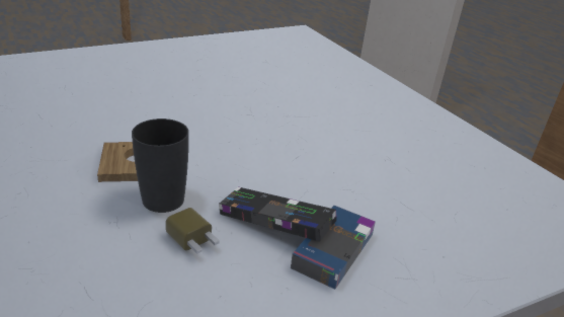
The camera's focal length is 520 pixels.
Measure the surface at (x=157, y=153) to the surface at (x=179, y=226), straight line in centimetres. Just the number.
8.1
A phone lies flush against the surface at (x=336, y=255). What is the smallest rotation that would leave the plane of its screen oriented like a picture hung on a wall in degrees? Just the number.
90
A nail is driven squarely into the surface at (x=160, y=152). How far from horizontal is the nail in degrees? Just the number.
1
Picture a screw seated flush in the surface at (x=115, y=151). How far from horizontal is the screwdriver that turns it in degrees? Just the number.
90
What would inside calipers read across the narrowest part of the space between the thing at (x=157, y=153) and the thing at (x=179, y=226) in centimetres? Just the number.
2.8
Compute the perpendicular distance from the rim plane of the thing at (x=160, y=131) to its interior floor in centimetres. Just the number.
8.7
